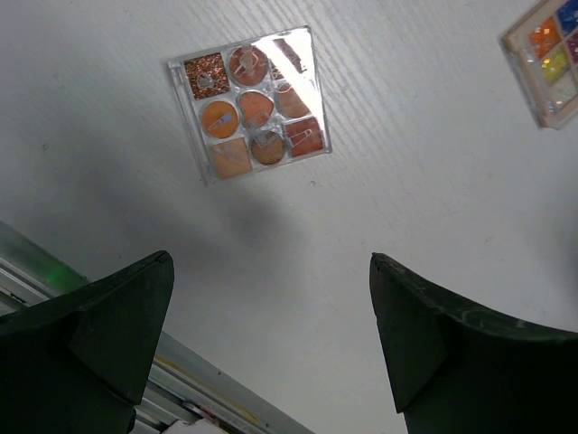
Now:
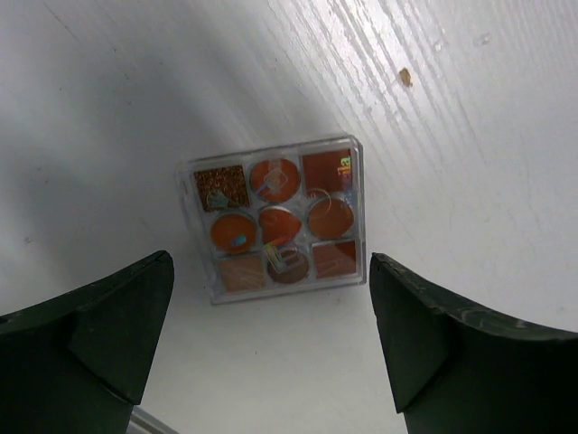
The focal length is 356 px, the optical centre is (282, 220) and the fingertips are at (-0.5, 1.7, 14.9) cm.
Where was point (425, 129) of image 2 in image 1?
[354, 20]
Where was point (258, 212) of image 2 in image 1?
[238, 96]
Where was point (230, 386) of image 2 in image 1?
[233, 280]
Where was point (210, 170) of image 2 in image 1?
[196, 58]
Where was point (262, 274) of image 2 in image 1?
[247, 156]
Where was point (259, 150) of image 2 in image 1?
[234, 42]
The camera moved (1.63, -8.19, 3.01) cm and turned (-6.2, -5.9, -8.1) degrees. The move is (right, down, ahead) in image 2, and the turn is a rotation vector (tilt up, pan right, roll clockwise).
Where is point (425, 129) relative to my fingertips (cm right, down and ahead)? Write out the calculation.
In image 1: (354, 20)
Lens distortion: small
With the camera's turn undone = (354, 20) rotated by (6.2, 5.9, 8.1) degrees = (433, -25)
Shift in y = -25 − 129 = -154 px
Pixels from centre = -25 − 220 = -245 px
Depth = (focal length × move down − pixels from centre × move ahead) ÷ shift = (356 × (-8.19) − (-245) × 3.01) ÷ (-154) = (-2915.64 − (-737.45)) ÷ (-154) = -2178.19 ÷ (-154) = 14.1 cm
Right of the camera = (x − centre x) × depth ÷ focal length = (425 − 282) × 14.1 ÷ 356 = 5.7 cm
Down from the camera = (y − centre y) × depth ÷ focal length = (129 − 220) × 14.1 ÷ 356 = -3.6 cm
From the fingertips = (right, down, depth) − fingertips = (5.7, -3.6, 14.1) − (-0.5, 1.7, 14.9) = (6.2, -5.3, -0.8) cm
Between the fingers? no
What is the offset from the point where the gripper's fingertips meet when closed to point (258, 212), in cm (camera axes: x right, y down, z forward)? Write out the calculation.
In image 1: (238, 96)
Lens distortion: small
With the camera's turn undone = (238, 96) rotated by (6.2, 5.9, 8.1) degrees = (295, 49)
Shift in y = 49 − 212 = -163 px
Pixels from centre = 49 − 220 = -171 px
Depth = (focal length × move down − pixels from centre × move ahead) ÷ shift = (356 × (-8.19) − (-171) × 3.01) ÷ (-163) = (-2915.64 − (-514.71)) ÷ (-163) = -2400.93 ÷ (-163) = 14.7 cm
Right of the camera = (x − centre x) × depth ÷ focal length = (258 − 282) × 14.7 ÷ 356 = -1.0 cm
Down from the camera = (y − centre y) × depth ÷ focal length = (212 − 220) × 14.7 ÷ 356 = -0.3 cm
From the fingertips = (right, down, depth) − fingertips = (-1.0, -0.3, 14.7) − (-0.5, 1.7, 14.9) = (-0.5, -2.0, -0.2) cm
Between the fingers? maybe
